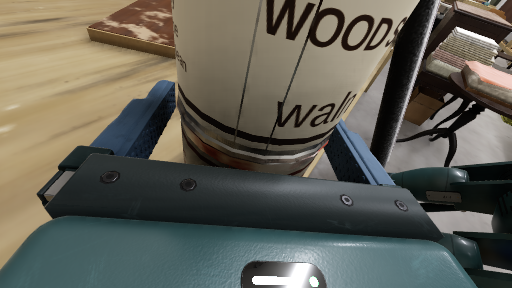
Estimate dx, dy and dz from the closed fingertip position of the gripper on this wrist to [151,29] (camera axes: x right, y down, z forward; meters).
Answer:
(-0.172, -0.166, 0.192)

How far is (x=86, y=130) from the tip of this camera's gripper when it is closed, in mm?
177

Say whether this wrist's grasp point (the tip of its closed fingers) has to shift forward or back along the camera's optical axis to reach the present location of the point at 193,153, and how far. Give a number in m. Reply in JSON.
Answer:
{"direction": "back", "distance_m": 0.045}

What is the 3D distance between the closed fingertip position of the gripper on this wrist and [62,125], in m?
0.20

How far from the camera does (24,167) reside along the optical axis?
16.9cm

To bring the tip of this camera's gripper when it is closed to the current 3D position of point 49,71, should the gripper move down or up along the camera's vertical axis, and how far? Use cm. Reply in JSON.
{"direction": "up", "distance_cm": 6.3}

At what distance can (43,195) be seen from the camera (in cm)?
5.9

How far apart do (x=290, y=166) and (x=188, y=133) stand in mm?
52

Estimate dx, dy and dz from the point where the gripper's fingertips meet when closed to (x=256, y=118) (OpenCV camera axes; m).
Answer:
(0.004, 0.018, -0.079)

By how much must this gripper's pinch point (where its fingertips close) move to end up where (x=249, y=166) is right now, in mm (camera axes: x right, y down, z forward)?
(0, 37, -58)

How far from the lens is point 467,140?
211.4 cm

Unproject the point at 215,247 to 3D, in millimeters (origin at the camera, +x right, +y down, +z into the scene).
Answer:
(-9, 24, 47)

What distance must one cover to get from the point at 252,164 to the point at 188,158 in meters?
0.04

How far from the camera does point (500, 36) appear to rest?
199.2 cm

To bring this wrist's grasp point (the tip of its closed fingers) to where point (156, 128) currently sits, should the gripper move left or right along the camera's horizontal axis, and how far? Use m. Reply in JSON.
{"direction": "left", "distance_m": 0.051}

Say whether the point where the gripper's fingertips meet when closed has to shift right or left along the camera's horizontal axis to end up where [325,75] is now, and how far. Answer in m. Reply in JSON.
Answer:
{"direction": "right", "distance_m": 0.024}

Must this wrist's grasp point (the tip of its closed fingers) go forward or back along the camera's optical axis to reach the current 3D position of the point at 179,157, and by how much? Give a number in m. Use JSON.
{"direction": "forward", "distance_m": 0.057}

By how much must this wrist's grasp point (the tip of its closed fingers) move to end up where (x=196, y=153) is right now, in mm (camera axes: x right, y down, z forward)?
(-27, 32, -48)

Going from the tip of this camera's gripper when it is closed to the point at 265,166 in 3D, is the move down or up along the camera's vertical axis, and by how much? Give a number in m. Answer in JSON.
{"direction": "down", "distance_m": 0.037}
